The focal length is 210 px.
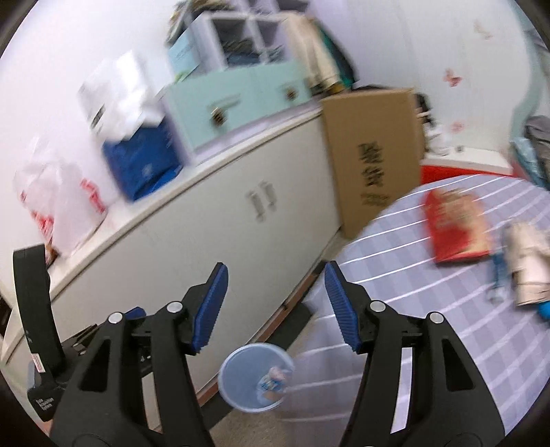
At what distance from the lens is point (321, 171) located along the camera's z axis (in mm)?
1016

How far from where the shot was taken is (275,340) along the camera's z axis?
0.838m

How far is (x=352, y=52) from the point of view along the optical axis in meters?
1.092

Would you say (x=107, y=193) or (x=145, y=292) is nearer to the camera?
(x=145, y=292)

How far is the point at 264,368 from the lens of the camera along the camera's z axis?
2.165 feet

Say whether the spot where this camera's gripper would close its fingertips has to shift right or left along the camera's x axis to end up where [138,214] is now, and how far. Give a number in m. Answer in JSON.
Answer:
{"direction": "left", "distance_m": 0.338}

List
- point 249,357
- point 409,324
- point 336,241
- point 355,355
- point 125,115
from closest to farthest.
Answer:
1. point 409,324
2. point 355,355
3. point 125,115
4. point 249,357
5. point 336,241

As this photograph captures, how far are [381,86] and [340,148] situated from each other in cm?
68.8

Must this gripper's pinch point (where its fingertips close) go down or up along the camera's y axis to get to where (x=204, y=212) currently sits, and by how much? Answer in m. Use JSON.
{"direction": "up", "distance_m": 0.038}

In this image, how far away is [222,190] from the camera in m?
0.617

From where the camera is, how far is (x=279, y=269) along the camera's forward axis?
873 mm

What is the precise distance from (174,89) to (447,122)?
5.167ft

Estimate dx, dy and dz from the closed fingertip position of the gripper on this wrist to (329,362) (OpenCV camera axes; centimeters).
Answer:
(4.4, 8.9, 1.4)

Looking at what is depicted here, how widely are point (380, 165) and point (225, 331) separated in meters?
0.956

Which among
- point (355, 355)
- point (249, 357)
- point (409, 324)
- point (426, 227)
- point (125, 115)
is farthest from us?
point (249, 357)

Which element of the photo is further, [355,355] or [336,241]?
[336,241]

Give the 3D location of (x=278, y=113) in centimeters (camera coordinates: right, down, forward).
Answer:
(0.8, -44.2, 87.6)

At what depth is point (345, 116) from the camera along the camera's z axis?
0.840 meters

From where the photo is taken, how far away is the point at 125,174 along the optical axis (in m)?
0.521

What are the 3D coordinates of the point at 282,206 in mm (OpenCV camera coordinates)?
(24, -27, 829)

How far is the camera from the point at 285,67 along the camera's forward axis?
0.842 meters

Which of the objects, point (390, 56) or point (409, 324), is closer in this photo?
point (409, 324)

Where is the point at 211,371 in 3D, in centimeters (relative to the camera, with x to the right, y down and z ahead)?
(-25.9, 63.7, 64.6)

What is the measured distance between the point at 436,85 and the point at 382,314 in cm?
158.6

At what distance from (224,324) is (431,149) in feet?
4.753

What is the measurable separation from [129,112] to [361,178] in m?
0.997

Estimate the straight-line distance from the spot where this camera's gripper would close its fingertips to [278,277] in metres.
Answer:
0.784
